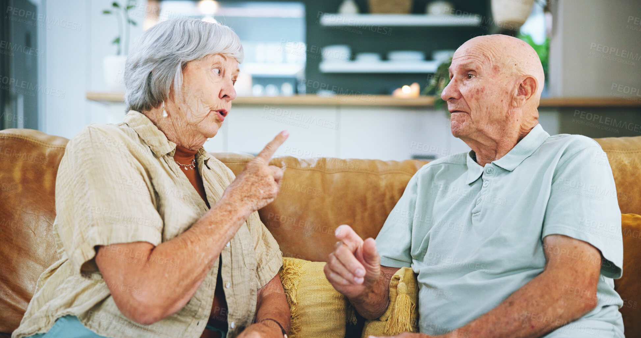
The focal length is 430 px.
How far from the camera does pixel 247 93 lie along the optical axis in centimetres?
333

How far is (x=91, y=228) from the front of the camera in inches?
31.0

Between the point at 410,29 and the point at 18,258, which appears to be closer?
the point at 18,258

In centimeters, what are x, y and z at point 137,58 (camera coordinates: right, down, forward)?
(-48, -29, 111)

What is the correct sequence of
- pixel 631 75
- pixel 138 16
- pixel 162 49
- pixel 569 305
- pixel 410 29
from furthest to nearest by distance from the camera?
pixel 410 29
pixel 138 16
pixel 631 75
pixel 162 49
pixel 569 305

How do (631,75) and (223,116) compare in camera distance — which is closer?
(223,116)

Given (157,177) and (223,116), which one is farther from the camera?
(223,116)

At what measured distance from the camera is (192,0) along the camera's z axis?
5016 mm

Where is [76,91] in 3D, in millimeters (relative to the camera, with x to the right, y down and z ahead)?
(-2481, -789, 4328)

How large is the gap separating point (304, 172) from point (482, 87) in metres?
0.64

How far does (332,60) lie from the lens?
467cm

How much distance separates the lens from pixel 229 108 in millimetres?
1210

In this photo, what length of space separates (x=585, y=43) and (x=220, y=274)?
120 inches

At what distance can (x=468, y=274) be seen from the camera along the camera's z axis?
1.07 meters

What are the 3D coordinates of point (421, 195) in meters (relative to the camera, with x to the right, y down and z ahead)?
(0.30, 0.08, 1.28)

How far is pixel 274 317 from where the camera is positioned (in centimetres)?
107

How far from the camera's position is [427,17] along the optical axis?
446cm

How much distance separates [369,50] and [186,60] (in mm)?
4272

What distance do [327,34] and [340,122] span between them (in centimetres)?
232

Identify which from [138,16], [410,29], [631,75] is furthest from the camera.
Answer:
[410,29]

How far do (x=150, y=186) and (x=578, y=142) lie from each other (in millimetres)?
1019

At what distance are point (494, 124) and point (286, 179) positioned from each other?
69 cm

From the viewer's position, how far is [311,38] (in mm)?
5004
